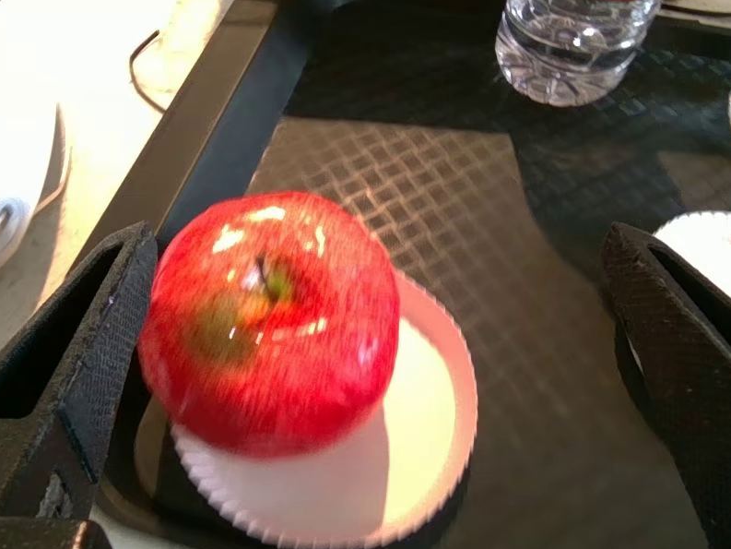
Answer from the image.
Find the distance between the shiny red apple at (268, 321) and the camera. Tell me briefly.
It's about 15.2 centimeters away.
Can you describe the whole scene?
A shiny red apple sits over a round white dish with a ridged edge, on a dark tray with a textured surface. The base of a clear container shows at the top, and another white item is partly visible at the right. Dark gripper fingers come in from the left and right edges.
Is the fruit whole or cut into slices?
It looks whole.
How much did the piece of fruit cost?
The photo can't show what it cost.
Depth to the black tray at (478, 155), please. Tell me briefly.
Somewhere near 28.6 centimeters.
